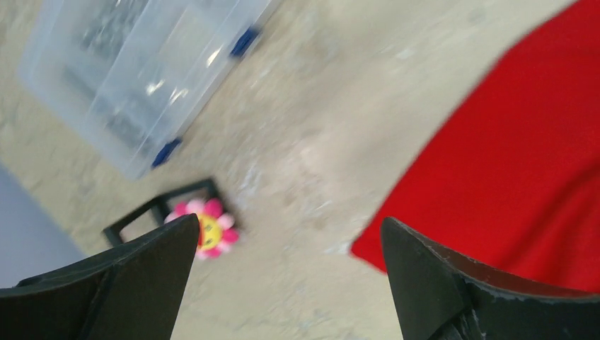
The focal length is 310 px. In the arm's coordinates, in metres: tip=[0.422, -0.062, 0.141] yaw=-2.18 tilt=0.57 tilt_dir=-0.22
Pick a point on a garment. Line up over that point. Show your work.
Garment: at (497, 191)
Going straight down, the gripper lands at: (330, 155)
Gap right in the picture ≈ 0.139 m
Gap up in the picture ≈ -0.023 m
Picture right, in the arm's axes = (cos(yaw), sin(yaw)) = (cos(-2.18), sin(-2.18)) = (-0.572, -0.820)
Picture up, in the arm's axes = (-sin(yaw), cos(yaw)) = (0.820, -0.572)
Move = gap right × picture right + gap up × picture up = 0.139 × (-0.572, -0.820) + (-0.023) × (0.820, -0.572) = (-0.098, -0.101) m
Goal = tip + move = (0.422, -0.062) + (-0.098, -0.101) = (0.324, -0.163) m
Distance to move = √((-0.098)² + (-0.101)²) = 0.141 m
Lined up before moving (within 0.02 m)? 0.141 ≥ 0.02, so no
